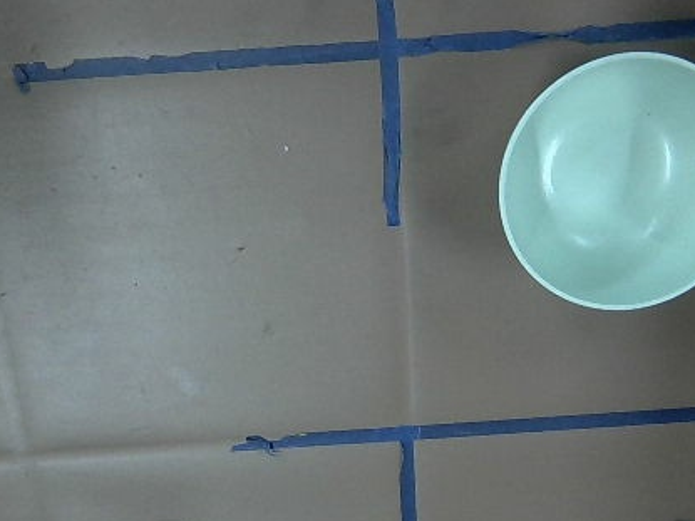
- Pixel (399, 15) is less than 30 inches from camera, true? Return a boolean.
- True
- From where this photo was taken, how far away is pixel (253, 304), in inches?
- 18.4 inches, roughly.
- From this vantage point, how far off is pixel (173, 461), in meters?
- 0.500 meters, roughly.
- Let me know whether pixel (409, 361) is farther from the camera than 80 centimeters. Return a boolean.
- False
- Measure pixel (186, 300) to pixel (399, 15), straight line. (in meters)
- 0.206 meters or so.
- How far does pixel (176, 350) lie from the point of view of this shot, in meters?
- Around 0.478 meters.
